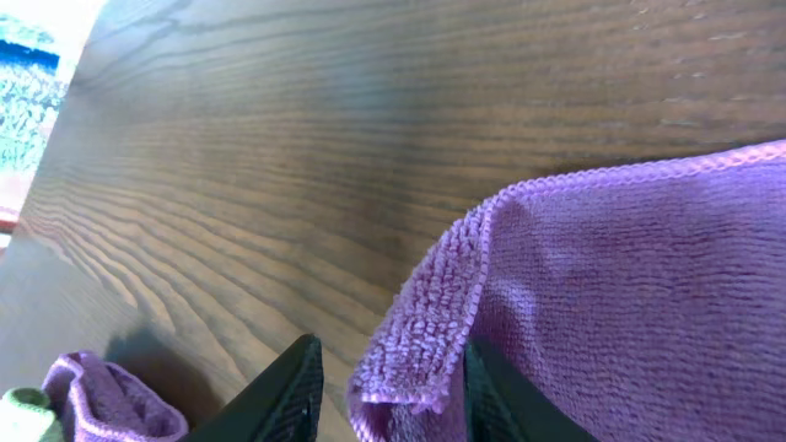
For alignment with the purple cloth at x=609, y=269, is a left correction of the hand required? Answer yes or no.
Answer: No
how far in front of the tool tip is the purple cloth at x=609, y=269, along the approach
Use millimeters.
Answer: 25
